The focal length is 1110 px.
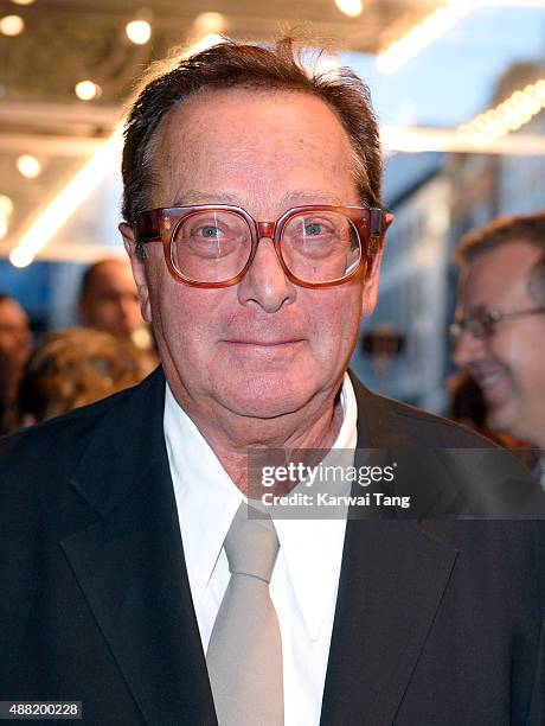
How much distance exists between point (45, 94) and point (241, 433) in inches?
160

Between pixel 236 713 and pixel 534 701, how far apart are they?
492mm

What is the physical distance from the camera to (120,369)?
10.5 feet

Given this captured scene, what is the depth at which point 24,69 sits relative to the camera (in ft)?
17.4

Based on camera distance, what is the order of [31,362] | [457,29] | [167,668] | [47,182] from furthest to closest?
1. [47,182]
2. [457,29]
3. [31,362]
4. [167,668]

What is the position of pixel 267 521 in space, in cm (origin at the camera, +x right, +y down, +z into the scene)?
(-1, 26, 184)

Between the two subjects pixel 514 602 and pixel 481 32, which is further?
pixel 481 32

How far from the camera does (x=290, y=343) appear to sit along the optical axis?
1804 millimetres

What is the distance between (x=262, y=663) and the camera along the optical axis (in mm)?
1692

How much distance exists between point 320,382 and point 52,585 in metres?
0.53

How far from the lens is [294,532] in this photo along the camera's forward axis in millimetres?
1832

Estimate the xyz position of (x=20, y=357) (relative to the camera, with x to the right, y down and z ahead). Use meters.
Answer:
(-1.23, -0.03, 5.45)

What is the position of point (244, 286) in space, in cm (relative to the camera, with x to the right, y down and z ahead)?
(-4, -12, 176)

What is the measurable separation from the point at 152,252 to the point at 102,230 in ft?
18.5

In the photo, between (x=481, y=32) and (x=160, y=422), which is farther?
(x=481, y=32)

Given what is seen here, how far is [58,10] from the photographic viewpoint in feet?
16.4

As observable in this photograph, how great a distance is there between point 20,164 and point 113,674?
17.0 feet

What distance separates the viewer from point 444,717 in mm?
1728

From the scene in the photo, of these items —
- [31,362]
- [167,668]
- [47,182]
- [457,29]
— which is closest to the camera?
[167,668]

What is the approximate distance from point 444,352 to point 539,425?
170 inches

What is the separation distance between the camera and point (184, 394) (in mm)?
1870

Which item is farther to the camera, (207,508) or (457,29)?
(457,29)

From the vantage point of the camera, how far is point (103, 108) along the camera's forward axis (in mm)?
5543
